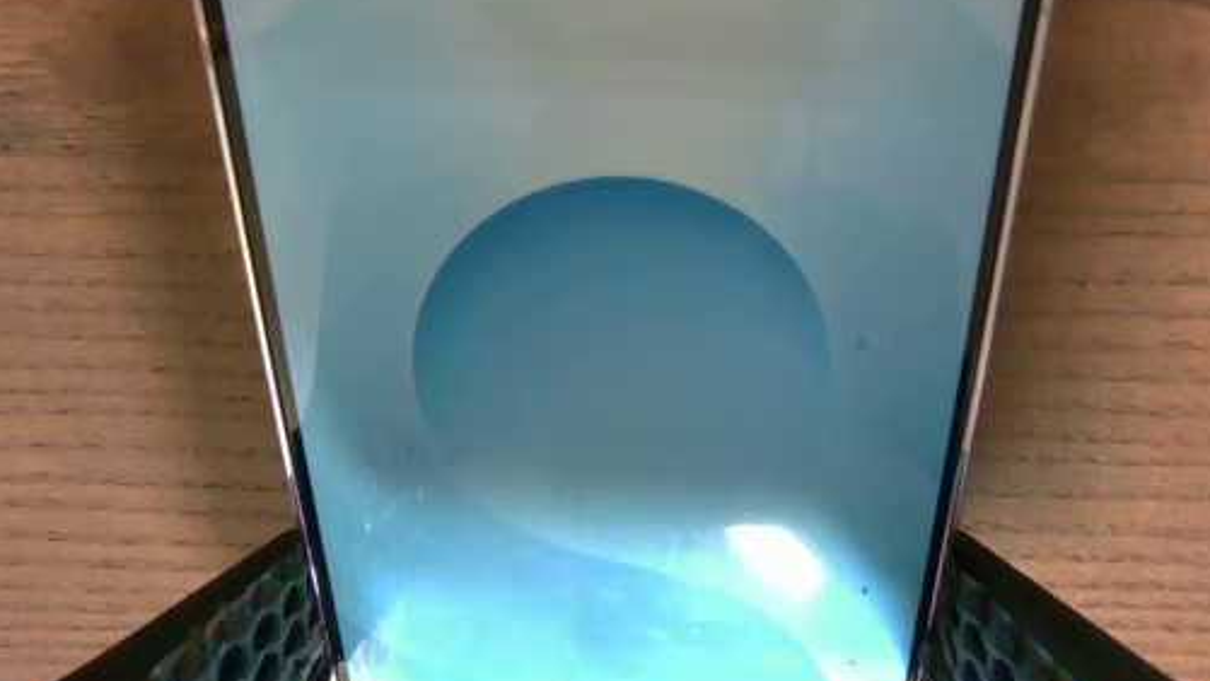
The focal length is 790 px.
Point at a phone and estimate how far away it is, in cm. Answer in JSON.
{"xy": [626, 97], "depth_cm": 6.5}
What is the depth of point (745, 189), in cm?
6.7
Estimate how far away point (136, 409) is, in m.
0.087
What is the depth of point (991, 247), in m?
0.070
